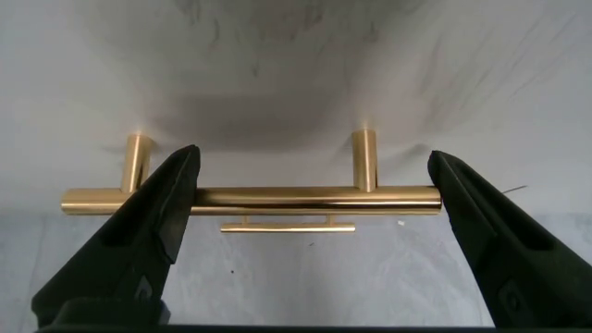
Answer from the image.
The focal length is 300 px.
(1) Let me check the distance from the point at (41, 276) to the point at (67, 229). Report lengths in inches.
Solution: 3.5 inches
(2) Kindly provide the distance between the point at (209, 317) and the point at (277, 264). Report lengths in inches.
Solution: 5.6 inches
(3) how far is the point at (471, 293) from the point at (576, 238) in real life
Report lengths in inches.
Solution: 8.0 inches
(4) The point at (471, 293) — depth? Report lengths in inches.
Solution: 19.1 inches
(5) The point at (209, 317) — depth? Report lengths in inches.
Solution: 19.8 inches
